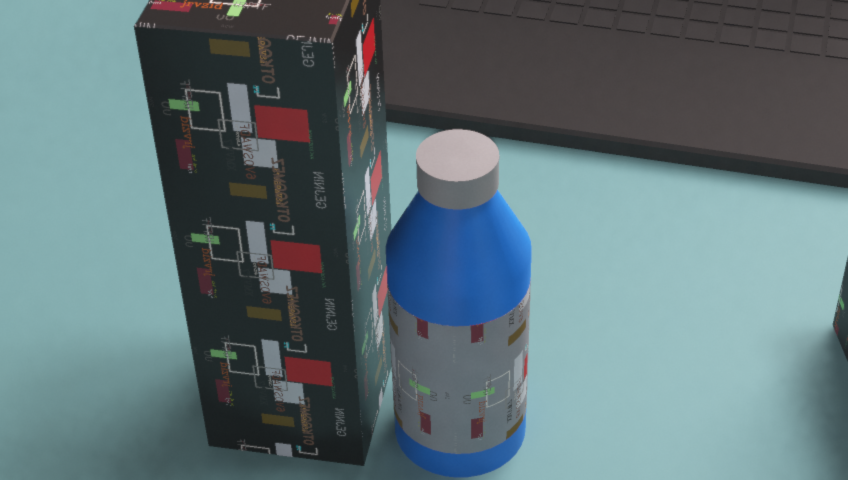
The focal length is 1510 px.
What distance is the box @ (277, 213) from the camera at? Give it in centimeters.
Answer: 53.7 cm
In three-dimensional space, how far apart are the box @ (277, 213) and the bottle @ (459, 312)? Give it in centimeters.
Answer: 7.7 cm
Work out how far the spot at pixel (226, 324) is from the camera's viewpoint. Give it in centimeters.
Answer: 58.0 cm
Which one is less deep in the scene, the spot at pixel (295, 302) or the spot at pixel (726, 218)?
Answer: the spot at pixel (295, 302)
In this picture, how far from the camera is the bottle @ (459, 312)? Give it in centimeters.
Answer: 55.5 cm
Determine the distance from the spot at pixel (295, 302) to the spot at pixel (226, 324). Give it in centimeters.
Answer: 3.3 cm
